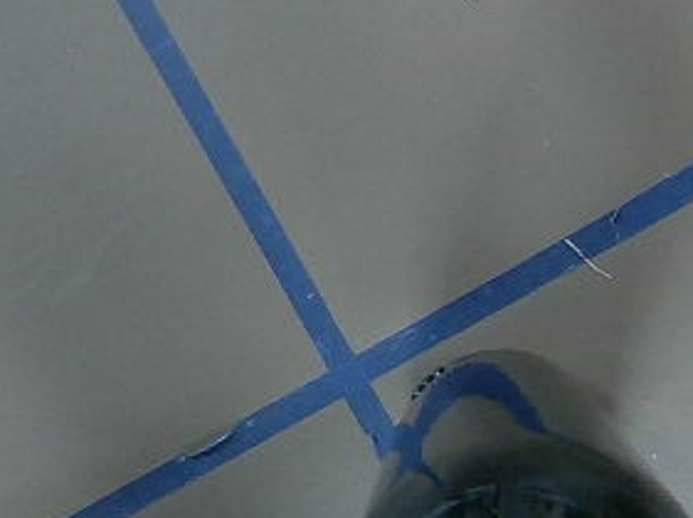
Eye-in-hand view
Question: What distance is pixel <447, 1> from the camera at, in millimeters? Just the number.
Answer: 360

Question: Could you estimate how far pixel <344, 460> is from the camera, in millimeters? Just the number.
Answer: 377

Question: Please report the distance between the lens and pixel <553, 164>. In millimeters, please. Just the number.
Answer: 355

